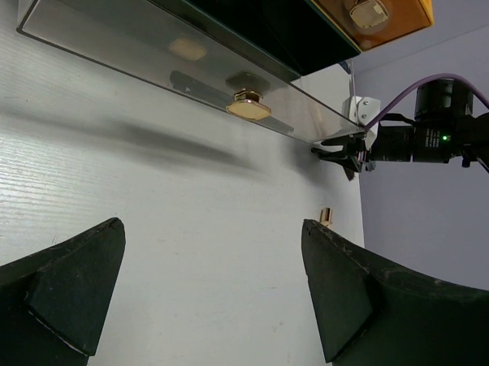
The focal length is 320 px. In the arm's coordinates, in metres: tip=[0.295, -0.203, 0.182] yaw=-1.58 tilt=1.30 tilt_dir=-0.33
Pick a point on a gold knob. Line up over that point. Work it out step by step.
Gold knob: at (246, 106)
Going straight down, the gripper lands at: (63, 247)
Offset right in the image ≈ 0.077 m
Offset up in the image ≈ 0.110 m
Image right, in the arm's axes = (cos(yaw), sin(yaw)) = (cos(-1.58), sin(-1.58)) = (-0.009, -1.000)
Image up, in the arm's axes = (-sin(yaw), cos(yaw)) = (1.000, -0.009)
Move = offset right × image right + offset up × image up = 0.077 × (-0.009, -1.000) + 0.110 × (1.000, -0.009) = (0.109, -0.078) m
Target = tip + move = (0.295, -0.203) + (0.109, -0.078) = (0.404, -0.281) m
Distance to move = √(0.109² + (-0.078)²) = 0.134 m
Lined up before the move (within 0.02 m)? 0.134 ≥ 0.02, so no
